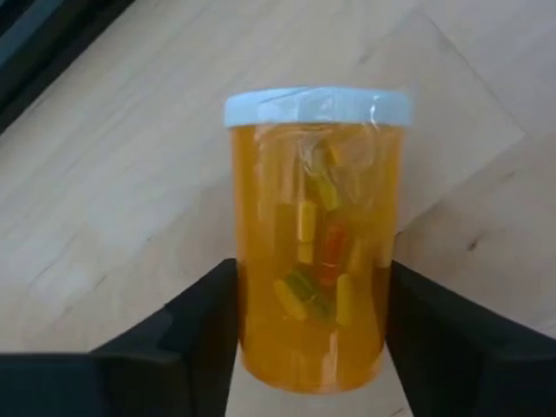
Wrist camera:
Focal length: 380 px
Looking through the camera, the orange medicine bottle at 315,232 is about 80 mm away.
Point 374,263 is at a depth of 86 mm.
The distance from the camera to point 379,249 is 86 mm.
